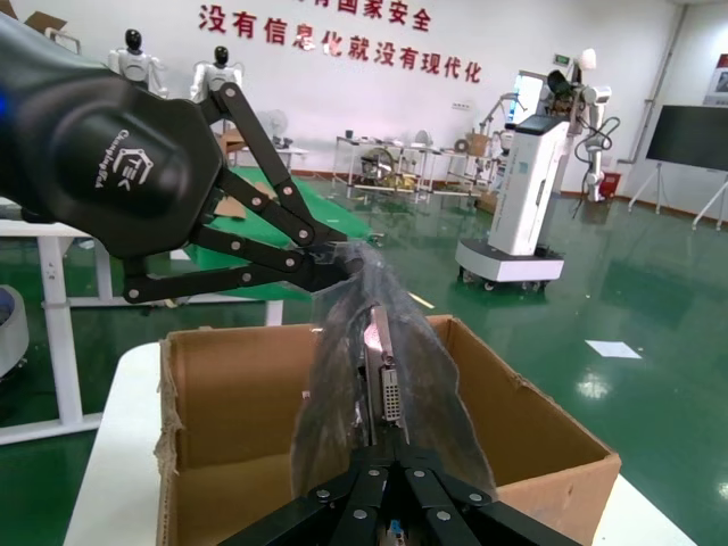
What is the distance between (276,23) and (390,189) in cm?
248.4

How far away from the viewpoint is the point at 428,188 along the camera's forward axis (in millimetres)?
6142

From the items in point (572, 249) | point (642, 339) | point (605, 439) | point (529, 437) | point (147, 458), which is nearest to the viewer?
point (529, 437)

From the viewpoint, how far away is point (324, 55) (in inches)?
227.76

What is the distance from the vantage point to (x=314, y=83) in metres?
5.863

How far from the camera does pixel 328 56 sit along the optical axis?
580.0 cm

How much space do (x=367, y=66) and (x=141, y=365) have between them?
6.131 metres

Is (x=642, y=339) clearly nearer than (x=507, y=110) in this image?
Yes

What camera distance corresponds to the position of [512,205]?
2992 mm

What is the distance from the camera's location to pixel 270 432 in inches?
18.98

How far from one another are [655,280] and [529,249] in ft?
4.929

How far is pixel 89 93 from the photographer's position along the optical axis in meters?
0.184

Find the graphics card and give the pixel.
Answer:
(387, 391)

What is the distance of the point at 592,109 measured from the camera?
2.765 metres

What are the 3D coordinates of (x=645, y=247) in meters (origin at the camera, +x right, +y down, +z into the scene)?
(3.037, -0.311, 4.808)

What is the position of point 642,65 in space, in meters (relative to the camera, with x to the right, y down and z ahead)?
(4.301, -3.286, 6.873)

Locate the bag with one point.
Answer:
(331, 398)

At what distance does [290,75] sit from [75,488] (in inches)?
217.16

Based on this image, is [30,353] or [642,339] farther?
[642,339]
